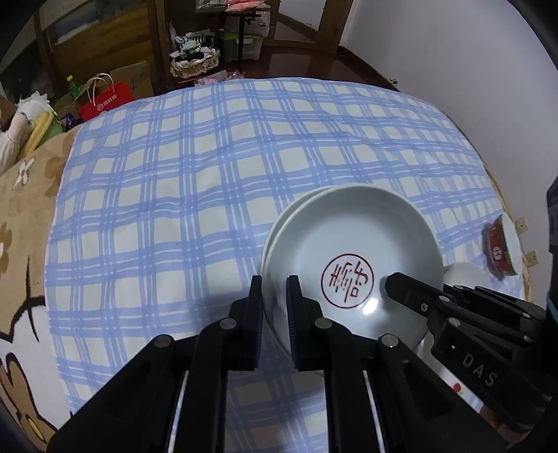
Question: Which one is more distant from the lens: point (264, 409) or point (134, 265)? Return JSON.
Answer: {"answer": "point (134, 265)"}

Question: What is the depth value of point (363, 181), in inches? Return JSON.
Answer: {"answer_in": 9.4}

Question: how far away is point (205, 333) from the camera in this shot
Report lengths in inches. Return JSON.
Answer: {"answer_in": 2.8}

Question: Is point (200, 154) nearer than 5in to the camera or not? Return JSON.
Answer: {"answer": false}

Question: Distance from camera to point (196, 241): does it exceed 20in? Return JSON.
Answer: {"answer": false}

